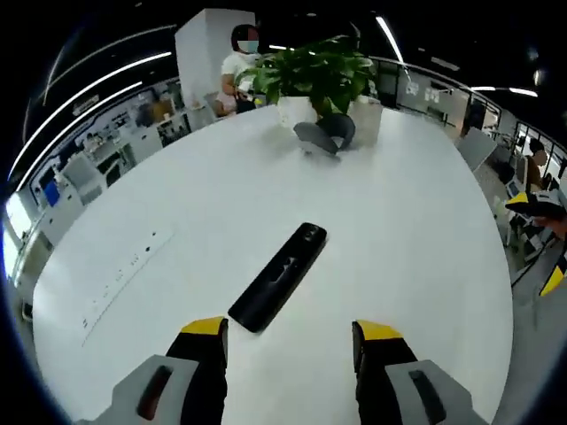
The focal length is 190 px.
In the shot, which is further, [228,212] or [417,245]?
[228,212]

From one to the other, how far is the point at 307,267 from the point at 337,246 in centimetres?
5.4

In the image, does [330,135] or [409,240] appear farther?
[330,135]

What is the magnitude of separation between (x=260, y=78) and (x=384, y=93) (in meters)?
6.156

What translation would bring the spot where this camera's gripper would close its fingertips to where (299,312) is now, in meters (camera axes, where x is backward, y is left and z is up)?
(-0.063, -0.010, -0.042)

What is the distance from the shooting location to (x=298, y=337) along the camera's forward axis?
0.551 ft

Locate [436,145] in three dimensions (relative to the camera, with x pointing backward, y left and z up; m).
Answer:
(-0.567, -0.608, 0.346)

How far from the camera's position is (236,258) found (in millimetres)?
240

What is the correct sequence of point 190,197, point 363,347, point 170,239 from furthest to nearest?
1. point 190,197
2. point 170,239
3. point 363,347

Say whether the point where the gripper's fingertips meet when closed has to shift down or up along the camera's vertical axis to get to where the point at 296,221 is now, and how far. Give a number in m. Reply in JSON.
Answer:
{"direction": "up", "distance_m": 0.058}

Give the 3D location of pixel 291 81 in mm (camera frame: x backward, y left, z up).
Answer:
(-367, 6, 368)

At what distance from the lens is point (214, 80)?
1.784 metres

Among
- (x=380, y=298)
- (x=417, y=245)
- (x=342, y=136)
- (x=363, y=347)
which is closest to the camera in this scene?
(x=363, y=347)

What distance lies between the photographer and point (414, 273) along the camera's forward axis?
207 mm

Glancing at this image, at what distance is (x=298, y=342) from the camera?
16.4 cm

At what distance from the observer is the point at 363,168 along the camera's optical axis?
39.1 centimetres

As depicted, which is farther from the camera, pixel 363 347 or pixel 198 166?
pixel 198 166

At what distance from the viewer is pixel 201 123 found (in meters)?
2.119

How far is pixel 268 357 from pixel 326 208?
0.759ft

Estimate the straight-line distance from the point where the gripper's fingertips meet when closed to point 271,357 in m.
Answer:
0.087

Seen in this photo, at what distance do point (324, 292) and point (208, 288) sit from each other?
0.466 ft

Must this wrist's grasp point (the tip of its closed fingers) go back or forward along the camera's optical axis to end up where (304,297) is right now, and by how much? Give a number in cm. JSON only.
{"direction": "forward", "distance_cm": 7.5}

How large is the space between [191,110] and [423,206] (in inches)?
114.01

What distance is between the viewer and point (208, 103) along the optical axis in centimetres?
192.8

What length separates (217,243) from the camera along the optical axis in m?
0.259

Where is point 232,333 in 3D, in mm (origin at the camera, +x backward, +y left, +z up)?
(-171, 66, -115)

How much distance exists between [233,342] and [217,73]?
2846mm
